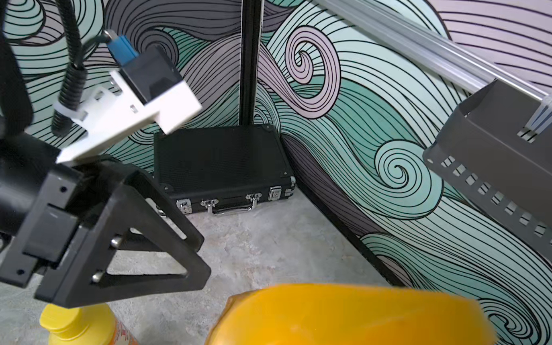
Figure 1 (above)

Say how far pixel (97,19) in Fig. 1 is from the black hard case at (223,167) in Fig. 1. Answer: 32.0 cm
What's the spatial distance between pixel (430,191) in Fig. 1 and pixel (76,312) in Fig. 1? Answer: 50.6 cm
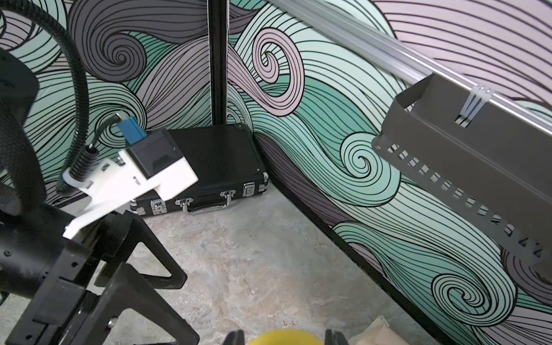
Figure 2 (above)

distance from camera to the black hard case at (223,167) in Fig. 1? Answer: 61.2 cm
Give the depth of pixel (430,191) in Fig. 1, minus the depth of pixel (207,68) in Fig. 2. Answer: -25.8 cm
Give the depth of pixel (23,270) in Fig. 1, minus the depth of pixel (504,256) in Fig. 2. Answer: -26.7 cm
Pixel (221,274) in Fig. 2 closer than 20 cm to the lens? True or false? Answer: false
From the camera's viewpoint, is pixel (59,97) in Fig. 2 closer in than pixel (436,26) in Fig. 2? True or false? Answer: false
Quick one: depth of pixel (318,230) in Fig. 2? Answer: 64.3 cm
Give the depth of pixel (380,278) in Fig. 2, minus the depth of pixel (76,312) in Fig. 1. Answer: 36.1 cm
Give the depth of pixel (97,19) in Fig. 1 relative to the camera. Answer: 47.2 cm
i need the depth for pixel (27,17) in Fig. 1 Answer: 42.3 cm
